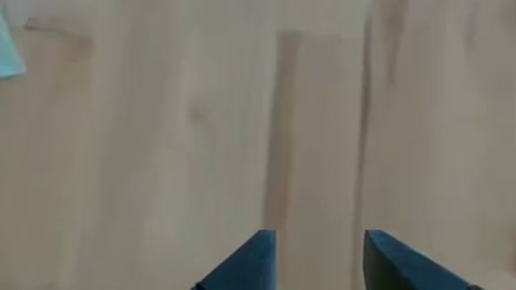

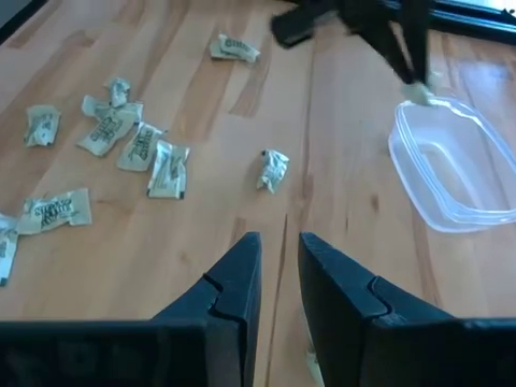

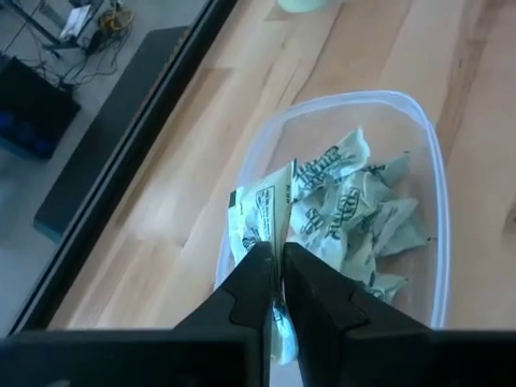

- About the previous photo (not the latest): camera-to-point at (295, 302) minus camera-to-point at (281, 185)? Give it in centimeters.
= -6.4
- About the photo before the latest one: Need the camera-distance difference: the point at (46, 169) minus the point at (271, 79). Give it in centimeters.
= -11.7
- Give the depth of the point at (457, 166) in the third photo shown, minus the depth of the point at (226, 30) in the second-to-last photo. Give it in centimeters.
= -29.7
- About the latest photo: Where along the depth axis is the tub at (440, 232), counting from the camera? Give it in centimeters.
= 17.3
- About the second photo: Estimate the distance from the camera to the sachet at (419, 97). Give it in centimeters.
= 28.0
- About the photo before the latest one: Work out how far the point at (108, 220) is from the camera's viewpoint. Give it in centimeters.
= 29.0
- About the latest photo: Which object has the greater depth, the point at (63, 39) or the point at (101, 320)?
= point at (63, 39)
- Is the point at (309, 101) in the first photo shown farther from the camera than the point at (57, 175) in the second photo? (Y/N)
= N
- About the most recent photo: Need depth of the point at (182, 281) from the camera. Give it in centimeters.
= 23.7
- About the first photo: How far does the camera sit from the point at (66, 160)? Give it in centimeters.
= 20.8
